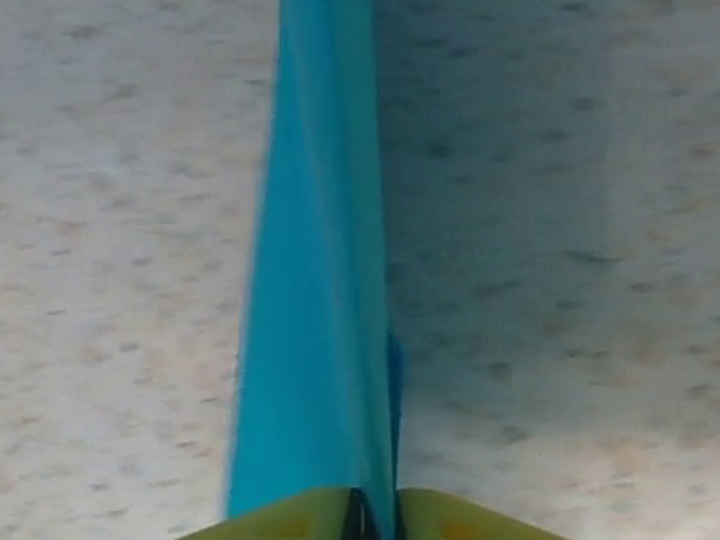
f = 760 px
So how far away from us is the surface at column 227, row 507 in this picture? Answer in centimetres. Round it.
approx. 17 centimetres

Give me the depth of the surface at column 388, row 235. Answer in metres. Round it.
approx. 0.15 metres

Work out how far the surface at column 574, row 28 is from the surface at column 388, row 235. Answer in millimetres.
approx. 50 millimetres

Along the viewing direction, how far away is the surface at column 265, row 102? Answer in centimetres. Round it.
approx. 16 centimetres

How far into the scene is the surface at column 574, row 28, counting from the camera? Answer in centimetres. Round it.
approx. 13 centimetres

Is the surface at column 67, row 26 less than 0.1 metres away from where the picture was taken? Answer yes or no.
no

